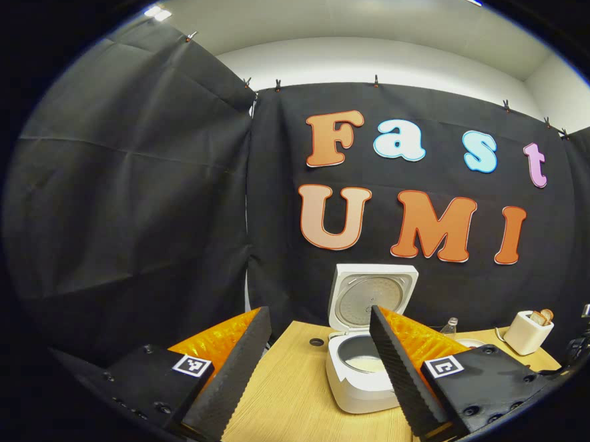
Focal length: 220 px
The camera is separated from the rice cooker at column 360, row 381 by 28.6 centimeters.
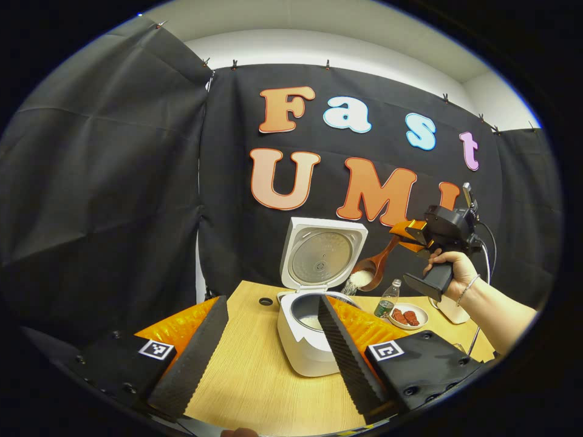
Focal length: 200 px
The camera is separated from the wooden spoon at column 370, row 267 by 41.6 centimeters.
